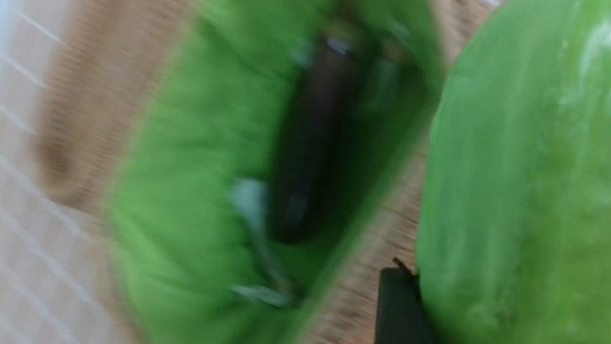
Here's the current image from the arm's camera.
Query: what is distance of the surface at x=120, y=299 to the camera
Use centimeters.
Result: 29.9 centimeters
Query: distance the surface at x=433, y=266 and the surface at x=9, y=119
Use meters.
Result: 0.566 meters
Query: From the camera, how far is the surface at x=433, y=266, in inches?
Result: 3.8 inches
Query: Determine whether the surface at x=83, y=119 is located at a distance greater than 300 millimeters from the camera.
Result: yes
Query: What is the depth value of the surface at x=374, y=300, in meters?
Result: 0.231 meters
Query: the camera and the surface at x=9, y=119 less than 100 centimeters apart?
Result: yes
